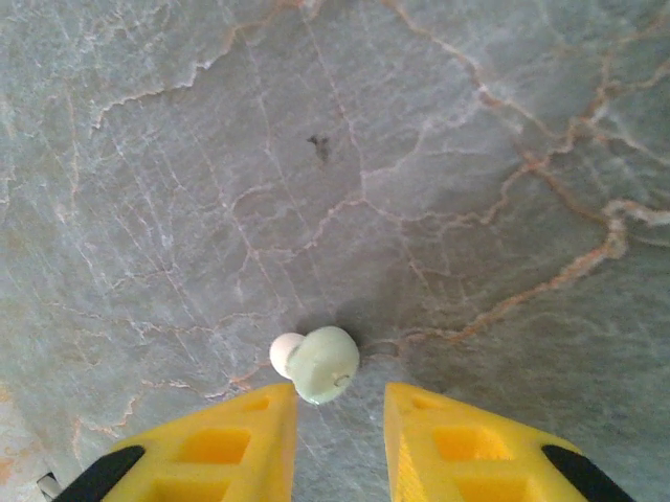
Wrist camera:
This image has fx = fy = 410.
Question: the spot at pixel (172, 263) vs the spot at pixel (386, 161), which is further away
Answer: spot at pixel (172, 263)

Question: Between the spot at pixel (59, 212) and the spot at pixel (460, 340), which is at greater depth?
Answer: spot at pixel (59, 212)

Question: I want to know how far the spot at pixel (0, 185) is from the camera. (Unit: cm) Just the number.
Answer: 19.3

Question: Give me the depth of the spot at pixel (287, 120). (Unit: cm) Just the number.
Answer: 9.2

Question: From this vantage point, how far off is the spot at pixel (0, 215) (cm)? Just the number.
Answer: 20.7

